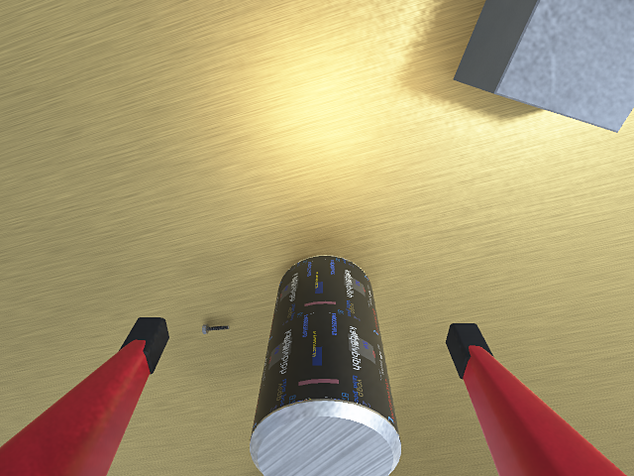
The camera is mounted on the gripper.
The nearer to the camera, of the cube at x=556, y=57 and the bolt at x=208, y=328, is the cube.
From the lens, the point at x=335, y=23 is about 193 mm away.
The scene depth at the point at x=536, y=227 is 244 mm.
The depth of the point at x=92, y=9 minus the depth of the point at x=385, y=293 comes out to -78 mm.
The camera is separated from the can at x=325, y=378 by 161 mm.
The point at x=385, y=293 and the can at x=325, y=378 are 120 mm apart.
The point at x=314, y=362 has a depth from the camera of 169 mm.
